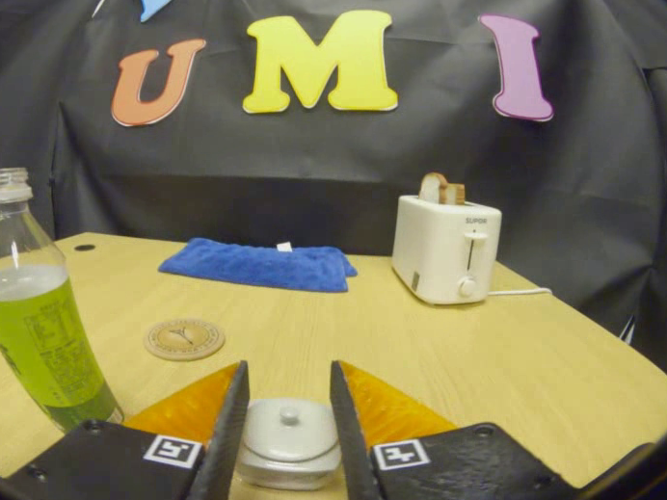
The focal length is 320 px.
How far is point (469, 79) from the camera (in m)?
0.52
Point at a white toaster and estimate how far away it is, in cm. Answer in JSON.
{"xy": [446, 249], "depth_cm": 41.5}
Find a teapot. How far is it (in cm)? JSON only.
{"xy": [289, 453], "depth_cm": 11.0}
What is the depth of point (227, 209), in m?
0.79
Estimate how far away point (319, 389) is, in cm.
25.6
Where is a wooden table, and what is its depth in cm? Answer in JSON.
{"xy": [526, 366], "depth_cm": 25.2}
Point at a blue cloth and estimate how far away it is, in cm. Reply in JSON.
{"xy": [256, 264], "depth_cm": 58.8}
